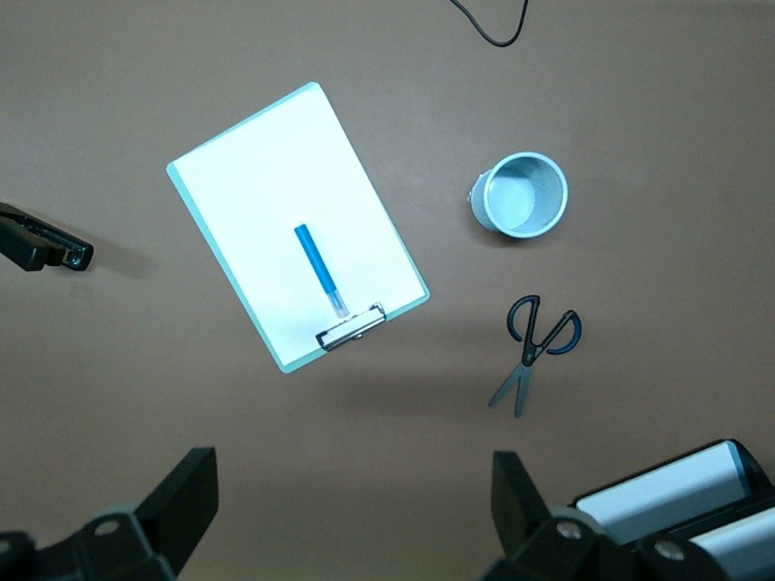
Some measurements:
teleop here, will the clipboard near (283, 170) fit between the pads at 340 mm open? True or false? True
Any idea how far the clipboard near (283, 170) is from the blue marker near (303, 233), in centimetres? 8.4
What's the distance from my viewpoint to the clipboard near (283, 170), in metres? 0.592
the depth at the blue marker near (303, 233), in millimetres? 587
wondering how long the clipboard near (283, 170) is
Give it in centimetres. 31.1
